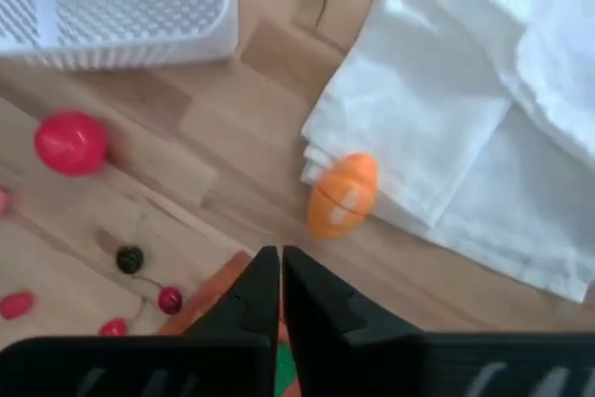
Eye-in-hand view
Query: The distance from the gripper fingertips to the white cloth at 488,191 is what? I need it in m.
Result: 0.239 meters
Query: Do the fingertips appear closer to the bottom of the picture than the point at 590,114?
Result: yes
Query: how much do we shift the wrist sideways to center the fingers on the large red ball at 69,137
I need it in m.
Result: left 0.153 meters
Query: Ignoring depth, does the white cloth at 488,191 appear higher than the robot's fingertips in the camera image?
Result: yes
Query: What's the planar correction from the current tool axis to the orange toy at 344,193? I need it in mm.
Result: right 57 millimeters / down 30 millimeters
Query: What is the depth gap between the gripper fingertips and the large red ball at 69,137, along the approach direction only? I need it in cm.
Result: 18.4 centimeters
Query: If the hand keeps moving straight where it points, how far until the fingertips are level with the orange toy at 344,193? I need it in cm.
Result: 14.5 centimeters
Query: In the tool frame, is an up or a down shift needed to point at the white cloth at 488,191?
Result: down
